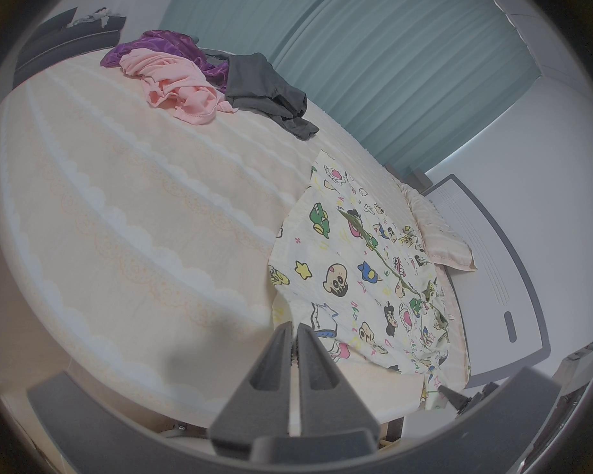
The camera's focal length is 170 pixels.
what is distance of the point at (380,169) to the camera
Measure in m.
0.990 m.
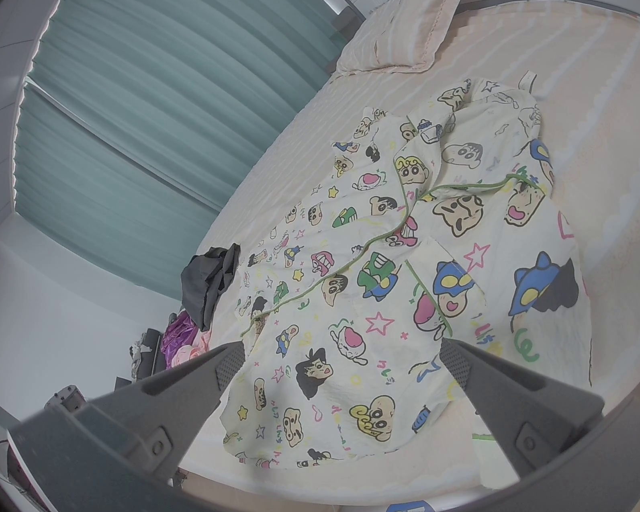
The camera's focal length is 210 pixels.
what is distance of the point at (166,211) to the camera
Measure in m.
1.603 m.
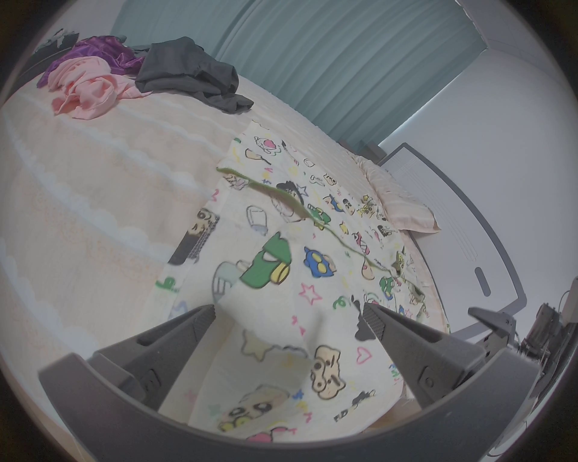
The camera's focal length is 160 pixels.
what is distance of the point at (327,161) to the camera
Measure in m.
0.509 m.
